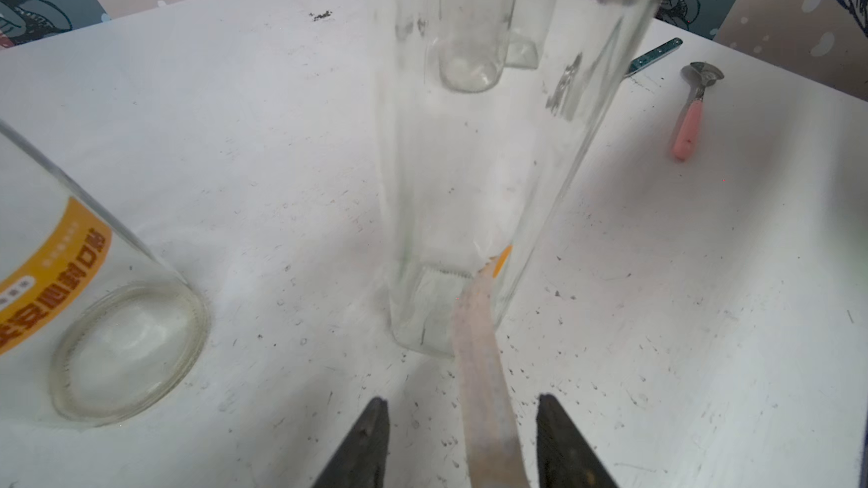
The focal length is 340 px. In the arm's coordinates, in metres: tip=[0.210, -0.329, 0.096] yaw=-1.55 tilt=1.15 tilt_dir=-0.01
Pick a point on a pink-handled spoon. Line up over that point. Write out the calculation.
Pink-handled spoon: pixel (709, 74)
Spot straight below the gripper: (449, 452)
Gap right in the image ~ 0.276 m
Gap up in the image ~ 0.320 m
Image right, in the arm's axes = (cos(yaw), sin(yaw)) = (cos(-1.55), sin(-1.55)) = (0.021, -1.000)
Image up, in the arm's axes = (-sin(yaw), cos(yaw)) = (1.000, 0.021)
Move = gap right * image right + gap up * image up = 0.276 * (0.021, -1.000) + 0.320 * (1.000, 0.021) = (0.326, -0.269) m
New position = tip + move = (0.210, -0.329) + (0.326, -0.269) = (0.536, -0.598) m
Distance to move = sqrt(0.326**2 + (-0.269)**2) = 0.423 m
Lined up to begin with (within 0.02 m)? 0.423 >= 0.02, so no
